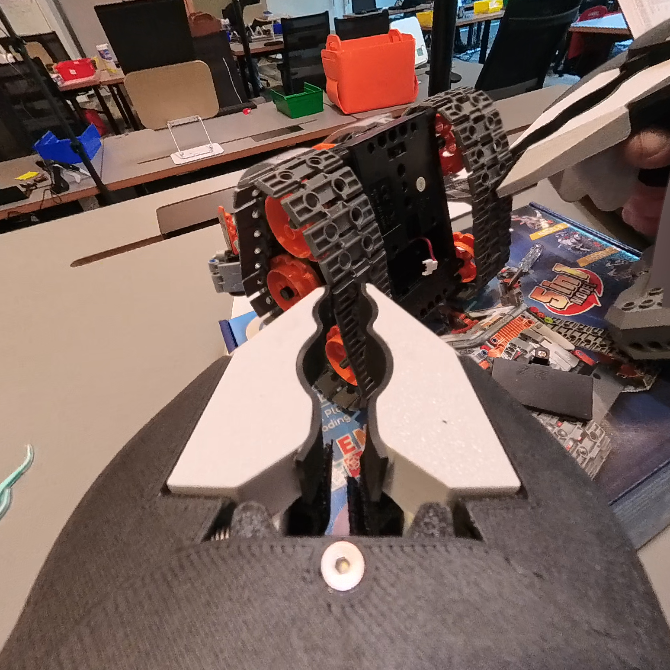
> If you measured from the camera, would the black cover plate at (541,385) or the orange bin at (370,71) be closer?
black cover plate
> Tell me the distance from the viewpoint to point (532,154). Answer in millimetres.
182
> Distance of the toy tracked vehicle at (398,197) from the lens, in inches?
6.8
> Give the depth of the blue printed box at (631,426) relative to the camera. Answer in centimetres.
17.8
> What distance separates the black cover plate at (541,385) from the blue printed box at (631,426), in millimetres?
46
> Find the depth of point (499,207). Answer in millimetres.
201
